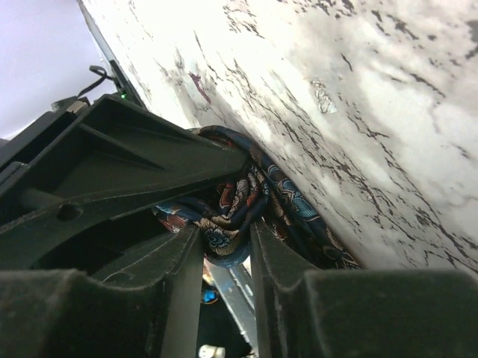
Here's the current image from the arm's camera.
Relative to where the hand is now, is the fabric at 263,194 left or right?
right
